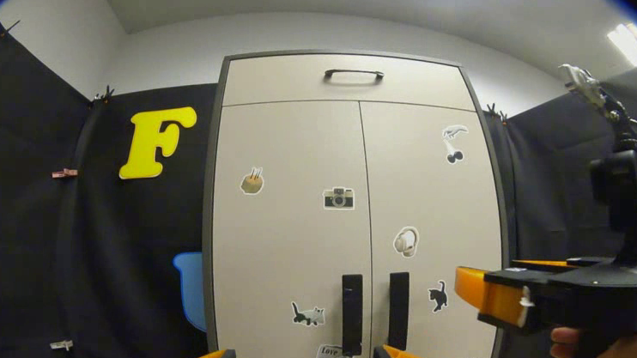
| measured distance the black handle near (353, 74) to the beige shoe cabinet near (355, 253) | 401 mm |
| measured distance point (239, 239) to point (391, 69) | 493 mm |
| measured distance point (404, 74) to point (403, 300) | 503 mm |
| measured distance point (181, 196) to point (115, 103) | 612 mm |
| measured depth of the beige shoe cabinet near (355, 253) | 408 mm |
| depth order point (403, 300) vs point (391, 69) - farther | Point (391, 69) |
| further back: point (234, 118) or point (239, 239) | Point (234, 118) |
